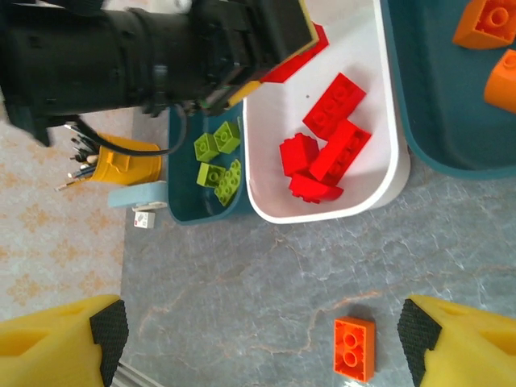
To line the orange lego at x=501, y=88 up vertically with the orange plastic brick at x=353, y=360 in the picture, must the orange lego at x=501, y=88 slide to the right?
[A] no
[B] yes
A

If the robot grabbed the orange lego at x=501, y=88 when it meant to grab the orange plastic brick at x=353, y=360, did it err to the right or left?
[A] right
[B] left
A

